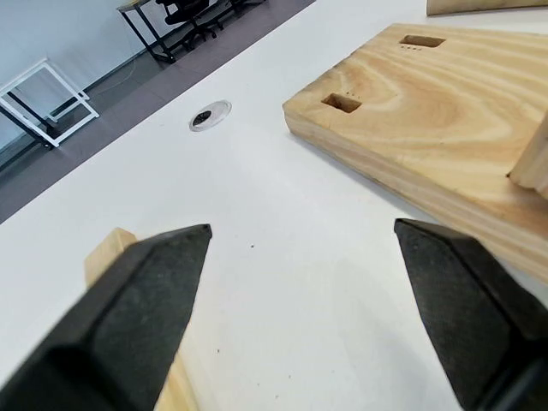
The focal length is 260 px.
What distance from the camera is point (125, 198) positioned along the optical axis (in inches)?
11.32

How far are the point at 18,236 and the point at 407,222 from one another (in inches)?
17.84

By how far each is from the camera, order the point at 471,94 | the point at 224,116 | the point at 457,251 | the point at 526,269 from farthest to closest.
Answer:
the point at 224,116 → the point at 471,94 → the point at 526,269 → the point at 457,251

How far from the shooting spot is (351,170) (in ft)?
0.65

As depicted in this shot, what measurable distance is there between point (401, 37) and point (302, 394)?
0.29 meters

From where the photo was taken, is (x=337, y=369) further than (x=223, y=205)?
No

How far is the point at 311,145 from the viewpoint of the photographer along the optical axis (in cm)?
23.2

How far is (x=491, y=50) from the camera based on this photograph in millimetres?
183

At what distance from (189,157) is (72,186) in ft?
0.63

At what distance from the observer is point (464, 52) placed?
0.19 meters

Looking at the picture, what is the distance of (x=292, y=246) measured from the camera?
0.17m

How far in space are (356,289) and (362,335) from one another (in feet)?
0.07

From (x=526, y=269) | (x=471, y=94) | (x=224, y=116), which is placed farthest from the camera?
(x=224, y=116)

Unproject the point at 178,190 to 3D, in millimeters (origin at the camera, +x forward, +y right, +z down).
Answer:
(261, -102, -29)

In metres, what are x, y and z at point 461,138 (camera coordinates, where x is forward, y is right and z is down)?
(0.145, 0.101, -0.045)

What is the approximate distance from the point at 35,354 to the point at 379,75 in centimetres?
24.7

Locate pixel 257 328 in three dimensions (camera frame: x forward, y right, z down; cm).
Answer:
(15.2, -1.3, 6.4)

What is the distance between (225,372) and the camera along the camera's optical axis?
14.5cm

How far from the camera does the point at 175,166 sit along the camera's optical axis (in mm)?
288

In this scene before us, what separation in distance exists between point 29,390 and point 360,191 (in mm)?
179

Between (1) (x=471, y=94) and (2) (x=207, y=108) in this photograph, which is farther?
(2) (x=207, y=108)

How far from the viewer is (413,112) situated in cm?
17.0

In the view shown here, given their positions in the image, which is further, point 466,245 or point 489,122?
point 489,122
